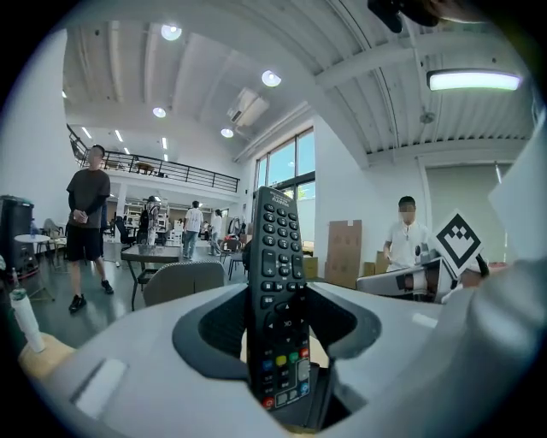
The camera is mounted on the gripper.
Prompt: Work out how far the spot at pixel x=254, y=175 is from the spot at pixel x=289, y=192. Report lengths in m.
Response: about 2.36 meters

Prompt: The spot at pixel x=366, y=250 is how far from the spot at pixel x=233, y=233? Report lengths in m.
Response: about 4.59 meters

Prompt: How far off is the spot at pixel x=368, y=212 from whoever took this picture? Report lengths in m.
Response: about 2.12 meters

Prompt: How far are the spot at pixel x=368, y=212 and the spot at pixel x=325, y=192 from each other? Report lengths in m.
Response: about 1.08 meters

Prompt: Camera distance of the spot at pixel x=289, y=192? Report lengths in m.
Response: about 4.14 meters

Prompt: Quick one: how much further out is the spot at pixel x=254, y=175 than the spot at pixel x=353, y=168? Report lengths in m.
Response: about 3.31 meters

Prompt: In terms of depth, which comes first from the camera: the spot at pixel x=233, y=233 or the spot at pixel x=366, y=250?
Response: the spot at pixel x=366, y=250

Prompt: What's the depth of the spot at pixel x=325, y=192 in this frame? Report lengths in m.
Response: about 2.86 meters

